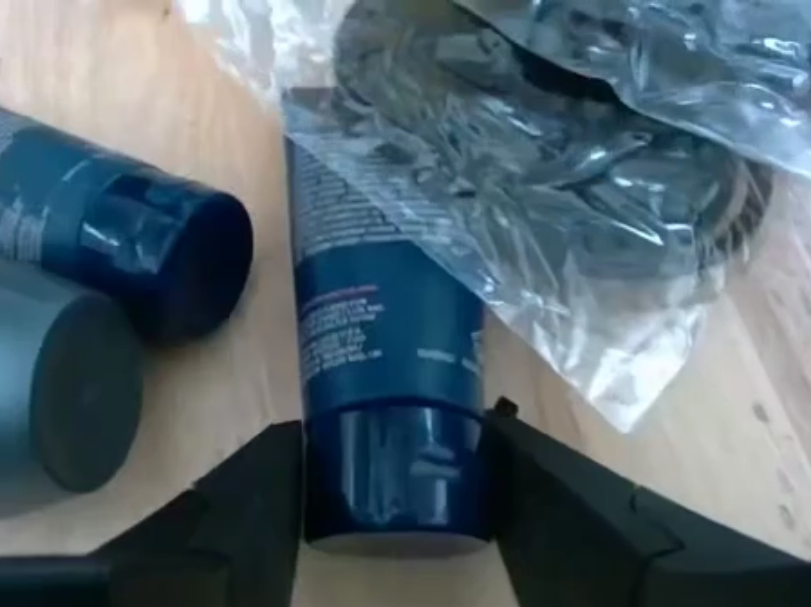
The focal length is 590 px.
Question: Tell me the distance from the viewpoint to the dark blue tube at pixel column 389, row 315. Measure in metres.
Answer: ~0.096 m.

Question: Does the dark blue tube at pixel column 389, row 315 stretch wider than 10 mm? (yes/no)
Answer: Yes.

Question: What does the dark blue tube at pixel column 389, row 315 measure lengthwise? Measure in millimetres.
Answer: ~57 mm.

